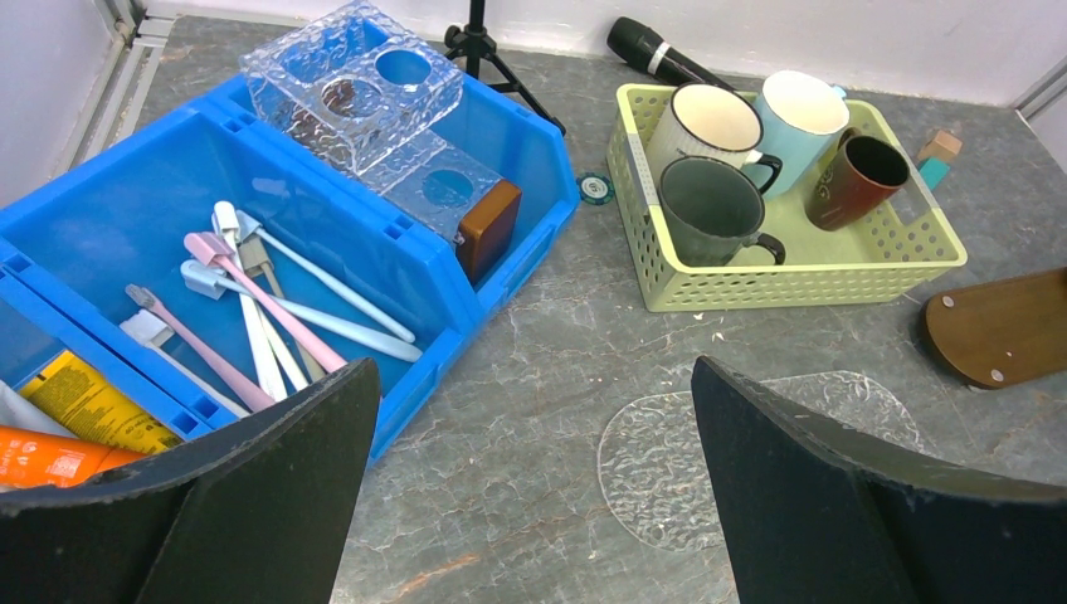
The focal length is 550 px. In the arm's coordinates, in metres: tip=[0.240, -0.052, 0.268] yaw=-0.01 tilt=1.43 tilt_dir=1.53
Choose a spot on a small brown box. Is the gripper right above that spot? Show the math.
Small brown box: at (487, 225)
Where the gripper would land: (468, 526)
Gap right in the image ≈ -0.004 m
Gap up in the image ≈ 0.194 m
Image right, in the arm's axes = (cos(yaw), sin(yaw)) = (cos(-0.01), sin(-0.01)) = (1.000, -0.010)
Image up, in the arm's axes = (-sin(yaw), cos(yaw)) = (0.010, 1.000)
Move = gap right * image right + gap up * image up = -0.004 * (1.000, -0.010) + 0.194 * (0.010, 1.000) = (-0.002, 0.194) m
New position = tip + move = (0.240, -0.052) + (-0.002, 0.194) = (0.238, 0.142) m
Length of the move = sqrt((-0.002)^2 + 0.194^2) = 0.194 m
Lined up (within 0.02 m)? 0.194 >= 0.02, so no
